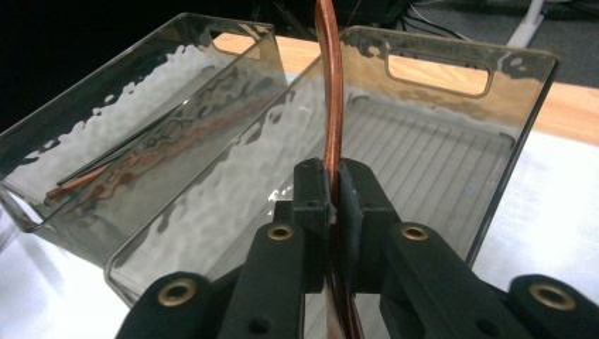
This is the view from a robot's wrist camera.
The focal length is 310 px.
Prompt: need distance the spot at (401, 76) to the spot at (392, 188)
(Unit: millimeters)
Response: The distance is about 173mm.

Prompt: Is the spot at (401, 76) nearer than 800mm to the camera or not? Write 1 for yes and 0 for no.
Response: 1

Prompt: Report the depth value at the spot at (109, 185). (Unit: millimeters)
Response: Approximately 220mm.

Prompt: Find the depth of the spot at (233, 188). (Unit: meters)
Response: Estimated at 0.22m.

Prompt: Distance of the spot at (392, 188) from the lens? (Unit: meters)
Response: Around 0.24m.

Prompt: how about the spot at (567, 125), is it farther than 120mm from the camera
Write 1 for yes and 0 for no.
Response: 1

